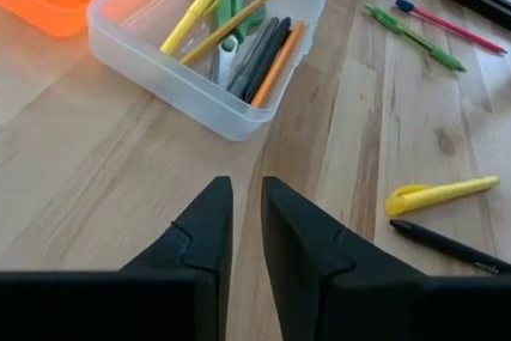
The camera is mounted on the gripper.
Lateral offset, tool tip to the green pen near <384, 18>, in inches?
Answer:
Right 7.7 inches.
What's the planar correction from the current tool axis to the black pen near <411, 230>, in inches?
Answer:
Right 4.6 inches, down 3.7 inches.
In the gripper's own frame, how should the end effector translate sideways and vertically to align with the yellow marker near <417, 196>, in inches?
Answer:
Right 5.1 inches, down 3.2 inches.
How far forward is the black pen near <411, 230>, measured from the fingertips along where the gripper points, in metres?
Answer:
0.120 metres.
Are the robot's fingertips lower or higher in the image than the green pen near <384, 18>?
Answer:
Lower.
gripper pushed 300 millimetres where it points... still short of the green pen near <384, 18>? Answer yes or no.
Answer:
Yes.
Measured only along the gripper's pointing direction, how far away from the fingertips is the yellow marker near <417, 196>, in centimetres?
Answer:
14.2 centimetres.
